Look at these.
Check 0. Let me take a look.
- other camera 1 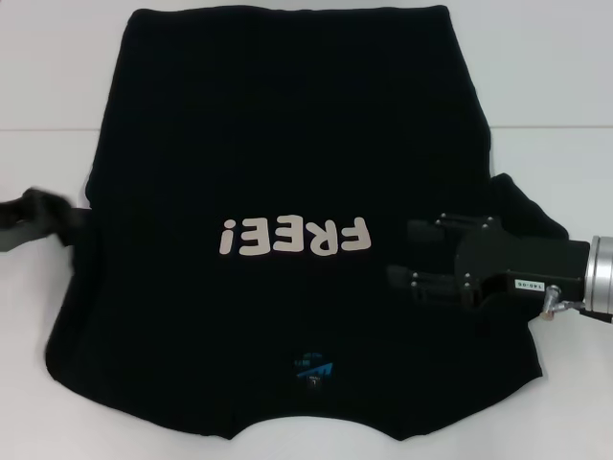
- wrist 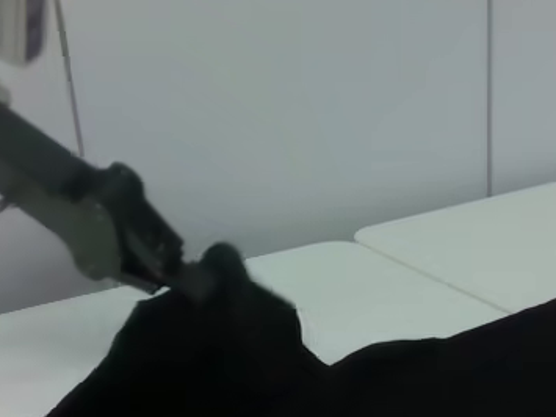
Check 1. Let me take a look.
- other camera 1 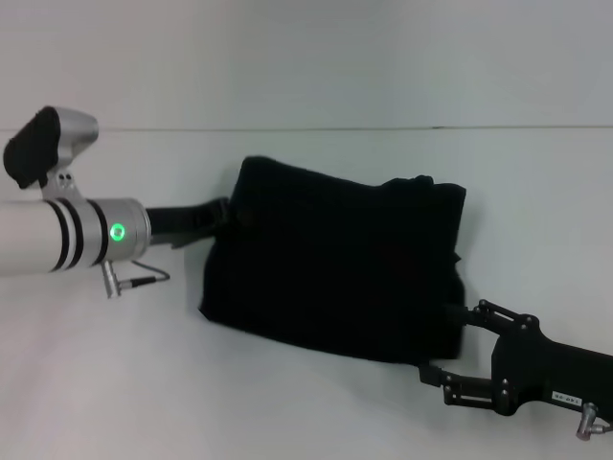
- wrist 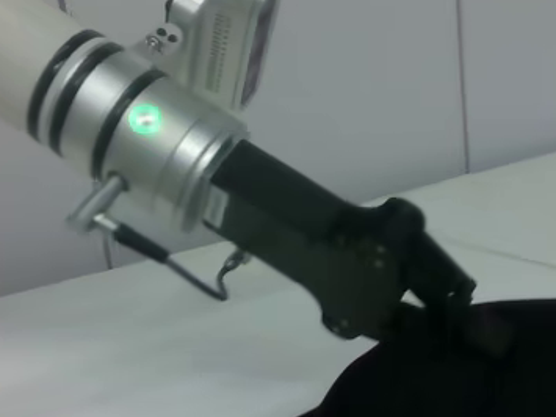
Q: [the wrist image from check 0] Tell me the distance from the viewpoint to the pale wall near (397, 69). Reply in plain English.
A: The camera sees the pale wall near (397, 69) at a depth of 88.1 cm.
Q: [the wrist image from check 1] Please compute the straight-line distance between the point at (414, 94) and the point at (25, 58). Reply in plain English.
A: The 3D distance between the point at (414, 94) and the point at (25, 58) comes to 59.0 cm.
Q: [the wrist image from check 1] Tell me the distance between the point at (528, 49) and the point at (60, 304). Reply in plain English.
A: The distance of the point at (528, 49) from the point at (60, 304) is about 57.6 cm.
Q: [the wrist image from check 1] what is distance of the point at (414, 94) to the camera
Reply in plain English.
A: The distance between the camera and the point at (414, 94) comes out to 96.5 cm.
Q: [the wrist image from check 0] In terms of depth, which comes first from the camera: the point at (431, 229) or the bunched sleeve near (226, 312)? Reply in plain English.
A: For the point at (431, 229) versus the bunched sleeve near (226, 312), closer to the camera is the bunched sleeve near (226, 312).
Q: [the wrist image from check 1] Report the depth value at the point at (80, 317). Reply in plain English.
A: The depth of the point at (80, 317) is 67.8 cm.
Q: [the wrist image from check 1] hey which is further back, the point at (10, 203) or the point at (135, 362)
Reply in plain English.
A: Between the point at (10, 203) and the point at (135, 362), the one lying at greater depth is the point at (10, 203).
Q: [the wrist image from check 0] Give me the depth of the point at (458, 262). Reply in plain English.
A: The distance between the lens and the point at (458, 262) is 75.9 cm.
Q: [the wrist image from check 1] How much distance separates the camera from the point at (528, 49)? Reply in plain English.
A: From the lens, the point at (528, 49) is about 101.6 cm away.
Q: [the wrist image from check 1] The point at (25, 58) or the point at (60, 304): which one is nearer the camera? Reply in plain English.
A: Looking at the point at (25, 58) and the point at (60, 304), what sits nearer the lens is the point at (25, 58).
